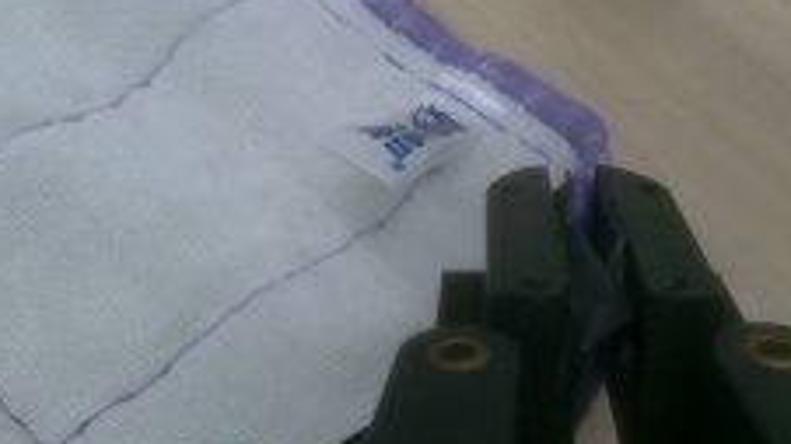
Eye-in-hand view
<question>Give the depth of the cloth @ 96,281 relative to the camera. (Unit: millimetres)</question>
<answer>93 mm</answer>
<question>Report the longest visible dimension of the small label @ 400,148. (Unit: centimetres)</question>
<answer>1.7 cm</answer>
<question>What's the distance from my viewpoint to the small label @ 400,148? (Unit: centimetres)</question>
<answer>10.2 cm</answer>
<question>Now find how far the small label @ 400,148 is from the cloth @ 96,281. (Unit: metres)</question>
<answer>0.041 m</answer>
